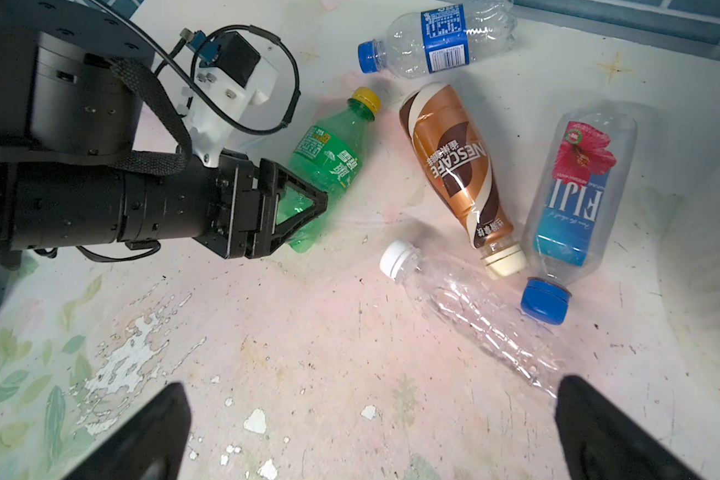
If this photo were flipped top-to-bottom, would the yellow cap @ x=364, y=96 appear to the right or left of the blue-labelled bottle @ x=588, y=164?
left

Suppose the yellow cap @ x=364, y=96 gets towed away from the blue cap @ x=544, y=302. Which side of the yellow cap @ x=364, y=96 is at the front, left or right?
left

